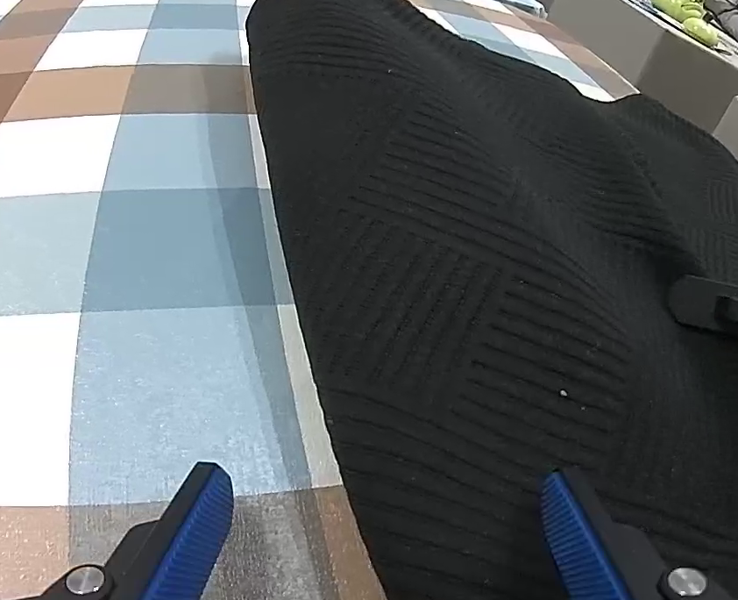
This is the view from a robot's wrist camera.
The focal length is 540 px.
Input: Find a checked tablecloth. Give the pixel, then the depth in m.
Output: (6, 235), 0.193 m
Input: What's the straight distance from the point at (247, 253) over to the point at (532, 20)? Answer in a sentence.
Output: They're about 0.666 m apart.
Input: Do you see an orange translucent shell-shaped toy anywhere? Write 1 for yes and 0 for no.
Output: 0
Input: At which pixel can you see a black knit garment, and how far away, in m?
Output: (488, 270), 0.170 m
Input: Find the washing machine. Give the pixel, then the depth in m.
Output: I don't see any washing machine in this image.
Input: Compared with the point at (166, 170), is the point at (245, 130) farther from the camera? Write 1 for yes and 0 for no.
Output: 1
